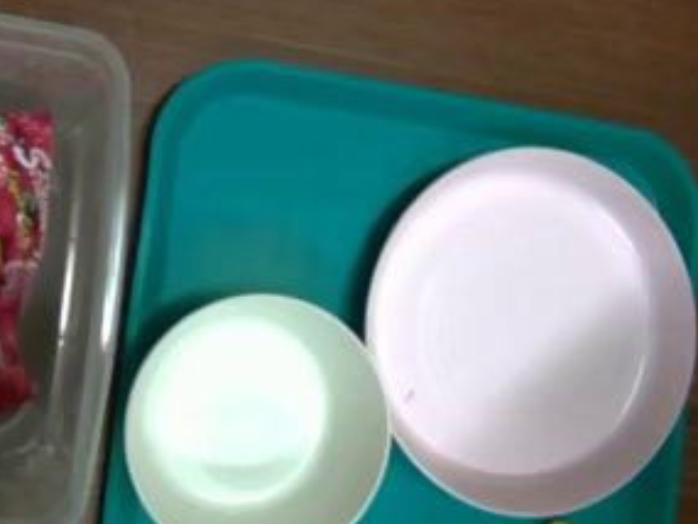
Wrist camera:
**Question:** Say the depth of the spot at pixel (633,444).
1. 18 in 2. 37 in
**Answer:** 1

**Question:** Could you estimate how far the spot at pixel (464,422) is from the camera?
1. 17 in 2. 33 in 3. 64 in
**Answer:** 1

**Question:** Work out how far the spot at pixel (520,13) is from the camera's viewpoint.
1. 3 in 2. 10 in 3. 18 in 4. 6 in
**Answer:** 3

**Question:** Give me the range from the camera to the spot at pixel (566,258).
1. 12 in 2. 18 in
**Answer:** 2

